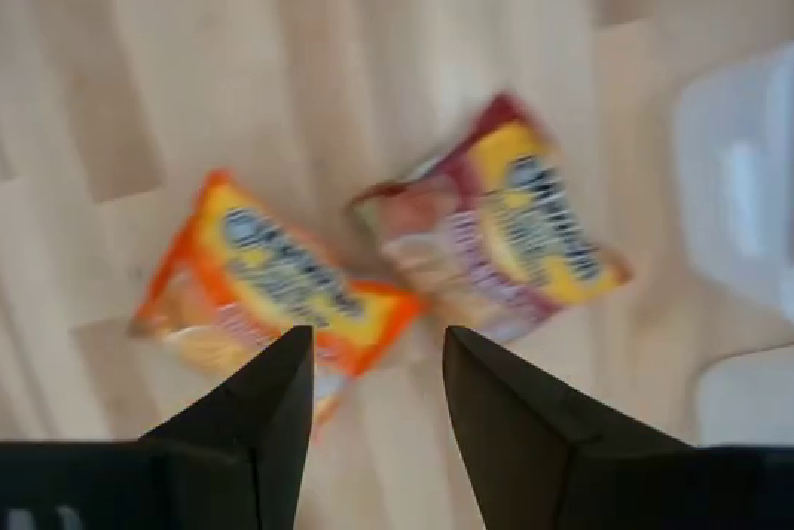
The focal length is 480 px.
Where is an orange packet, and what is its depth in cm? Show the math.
Position in the image: (262, 292)
Endpoints: (170, 244), (363, 373)
Size in pixels = sqrt((363 - 170)**2 + (373 - 244)**2) = 232 px
Real size ~ 13.1 cm
Depth = focal length * real size / size in pixels = 480 * 13.1 / 232 = 27.1 cm
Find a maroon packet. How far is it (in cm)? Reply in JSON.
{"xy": [507, 246], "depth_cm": 25.3}
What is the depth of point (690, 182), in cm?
28.4
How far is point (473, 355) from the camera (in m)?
0.086
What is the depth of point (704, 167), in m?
0.282
